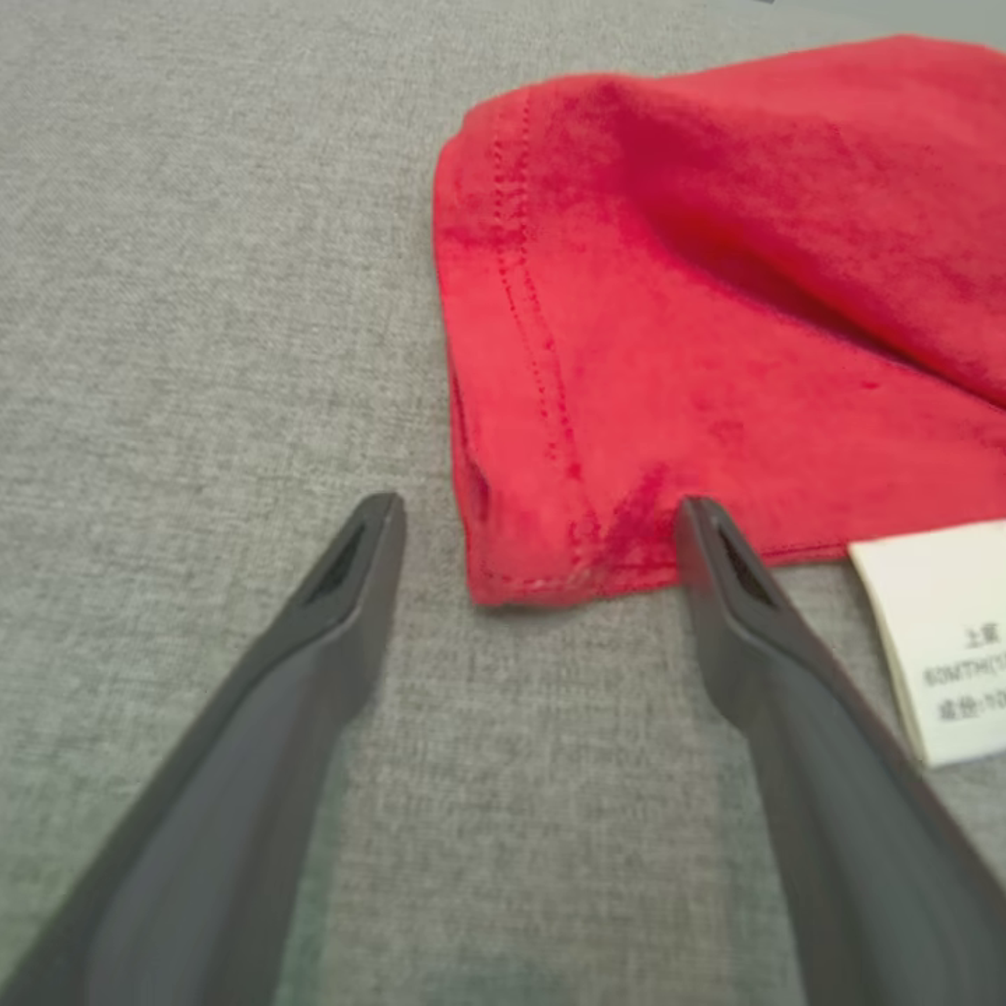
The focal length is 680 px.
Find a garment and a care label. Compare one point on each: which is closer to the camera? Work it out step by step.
Garment: pixel (851, 295), depth ≈ 12.1 cm
Care label: pixel (957, 591), depth ≈ 9.8 cm
Comparison: 9.8 < 12.1
Closer: care label
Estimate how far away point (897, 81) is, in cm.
12.6
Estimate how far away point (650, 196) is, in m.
0.129
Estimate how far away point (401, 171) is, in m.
0.151
